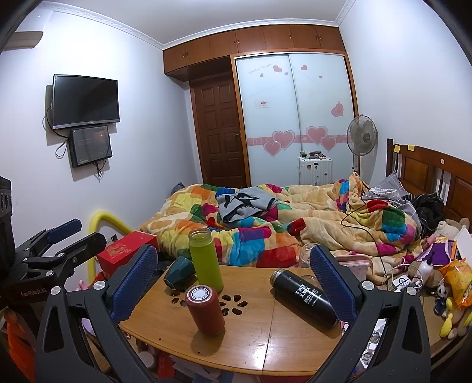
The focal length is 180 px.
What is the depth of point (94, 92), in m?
1.006
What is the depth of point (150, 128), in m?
1.962
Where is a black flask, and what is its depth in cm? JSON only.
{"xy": [303, 297], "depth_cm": 32.9}
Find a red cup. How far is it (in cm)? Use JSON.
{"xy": [205, 309], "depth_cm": 27.1}
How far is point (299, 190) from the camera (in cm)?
128.7
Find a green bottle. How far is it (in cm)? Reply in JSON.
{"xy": [205, 259], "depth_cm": 40.5}
